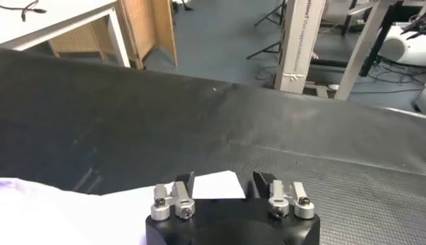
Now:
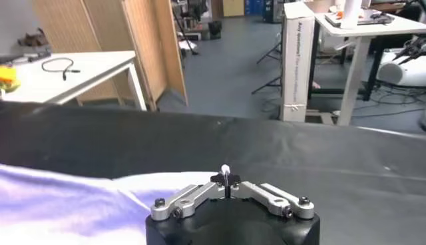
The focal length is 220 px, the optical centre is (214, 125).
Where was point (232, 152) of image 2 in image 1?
[230, 128]
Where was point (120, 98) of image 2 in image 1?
[102, 51]
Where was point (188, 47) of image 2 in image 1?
[181, 1]
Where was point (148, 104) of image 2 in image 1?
[134, 61]
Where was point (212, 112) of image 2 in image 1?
[203, 76]
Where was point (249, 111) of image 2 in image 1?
[243, 78]
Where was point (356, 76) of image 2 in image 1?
[364, 48]
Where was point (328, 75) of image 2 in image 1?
[327, 46]
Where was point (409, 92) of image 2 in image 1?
[407, 71]
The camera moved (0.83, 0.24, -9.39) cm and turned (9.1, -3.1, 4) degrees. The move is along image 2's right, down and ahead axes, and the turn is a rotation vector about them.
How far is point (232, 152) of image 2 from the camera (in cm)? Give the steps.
Match in image 1: (230, 128)
Lens distortion: small
Corrected for the turn = (230, 128) rotated by (-9.1, 3.1, -4) degrees = (244, 162)
Shift in x = 244 - 232 = 12 px
Pixels from centre = 244 - 214 = 30 px
Depth = (focal length * move right - pixels from centre * move ahead) / shift = (220 * 0.83 - 30 * (-9.39)) / 12 = (182.6 - (-281.7)) / 12 = 464.3 / 12 = 38.7 cm
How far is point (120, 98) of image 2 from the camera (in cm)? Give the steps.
Match in image 1: (102, 51)
Lens distortion: small
Corrected for the turn = (102, 51) rotated by (-9.1, 3.1, -4) degrees = (117, 97)
Shift in x = 117 - 120 = -3 px, too small to triangulate
Estimated depth: about 226.0 cm
